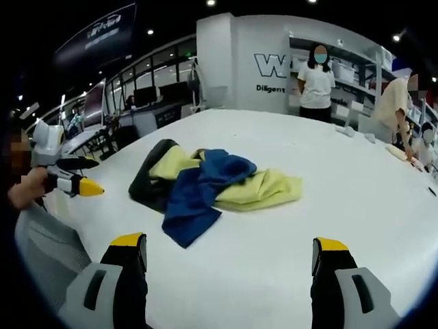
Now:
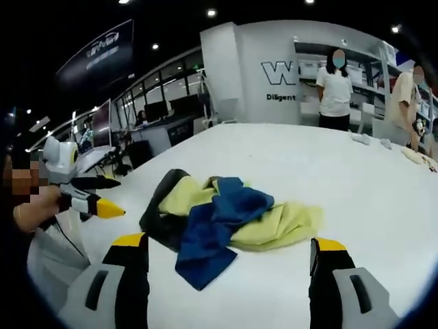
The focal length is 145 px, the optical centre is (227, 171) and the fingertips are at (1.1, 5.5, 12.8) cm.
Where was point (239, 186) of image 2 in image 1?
[224, 154]
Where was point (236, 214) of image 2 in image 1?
[220, 177]
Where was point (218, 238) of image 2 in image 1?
[203, 198]
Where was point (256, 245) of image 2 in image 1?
[239, 204]
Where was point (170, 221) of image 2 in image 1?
[158, 185]
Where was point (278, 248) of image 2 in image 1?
[261, 209]
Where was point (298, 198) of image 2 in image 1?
[279, 168]
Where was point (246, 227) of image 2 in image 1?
[230, 189]
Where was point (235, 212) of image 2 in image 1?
[219, 175]
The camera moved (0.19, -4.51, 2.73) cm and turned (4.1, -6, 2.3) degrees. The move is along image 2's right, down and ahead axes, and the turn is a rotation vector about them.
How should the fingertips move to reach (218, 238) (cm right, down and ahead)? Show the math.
Same point in image 1: (203, 198)
Lens distortion: too large to triangulate
Estimated depth ≈ 21.9 cm
Right of the camera ≈ -1.4 cm
Down from the camera ≈ 11.0 cm
Offset = (right, down, depth) - fingertips = (-1.4, 11.0, 21.9) - (1.1, 5.5, 12.8) = (-2.5, 5.5, 9.1) cm
Between the fingers? no
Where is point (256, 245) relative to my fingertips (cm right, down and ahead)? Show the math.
Same point in image 1: (239, 204)
Lens distortion: too large to triangulate
Estimated depth ≈ 21.2 cm
Right of the camera ≈ 4.9 cm
Down from the camera ≈ 12.1 cm
Offset = (right, down, depth) - fingertips = (4.9, 12.1, 21.2) - (1.1, 5.5, 12.8) = (3.8, 6.6, 8.4) cm
Between the fingers? no
